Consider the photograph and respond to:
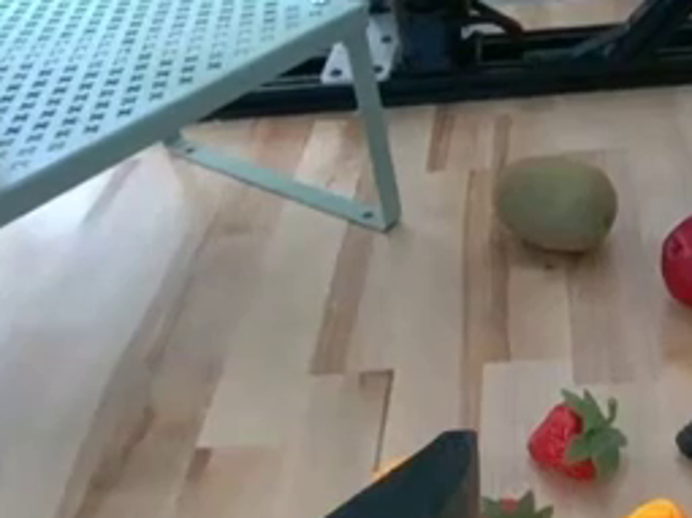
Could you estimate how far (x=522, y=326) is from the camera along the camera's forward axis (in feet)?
1.44

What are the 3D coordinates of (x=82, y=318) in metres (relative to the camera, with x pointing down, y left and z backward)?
(0.034, 0.139, -0.525)

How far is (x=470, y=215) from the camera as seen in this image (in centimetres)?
53.2

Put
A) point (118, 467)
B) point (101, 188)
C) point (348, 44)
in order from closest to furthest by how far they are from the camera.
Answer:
1. point (118, 467)
2. point (348, 44)
3. point (101, 188)

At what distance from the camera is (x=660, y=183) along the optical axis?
1.701ft

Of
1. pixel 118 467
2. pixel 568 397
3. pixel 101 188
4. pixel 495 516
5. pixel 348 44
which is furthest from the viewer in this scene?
pixel 101 188

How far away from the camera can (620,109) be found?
0.60m

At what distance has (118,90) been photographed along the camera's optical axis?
16.41 inches

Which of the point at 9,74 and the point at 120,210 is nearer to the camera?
the point at 9,74

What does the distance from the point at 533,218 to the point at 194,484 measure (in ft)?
0.70

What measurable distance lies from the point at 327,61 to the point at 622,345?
383mm

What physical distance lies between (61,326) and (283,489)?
19.2cm

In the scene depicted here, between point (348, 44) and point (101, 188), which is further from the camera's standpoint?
point (101, 188)

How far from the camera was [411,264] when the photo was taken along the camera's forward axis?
1.650 feet

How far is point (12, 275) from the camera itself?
57.7cm

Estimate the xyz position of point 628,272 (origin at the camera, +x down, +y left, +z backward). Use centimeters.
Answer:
(0.7, -15.2, -45.8)

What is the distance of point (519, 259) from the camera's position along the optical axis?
19.16 inches

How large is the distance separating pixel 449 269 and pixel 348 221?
0.283 feet

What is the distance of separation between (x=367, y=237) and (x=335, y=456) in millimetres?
170

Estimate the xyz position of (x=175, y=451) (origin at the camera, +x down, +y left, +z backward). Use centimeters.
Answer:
(8.9, 7.5, -42.5)

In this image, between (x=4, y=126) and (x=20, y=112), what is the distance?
1.1cm

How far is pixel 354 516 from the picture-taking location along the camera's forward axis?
3.20 inches
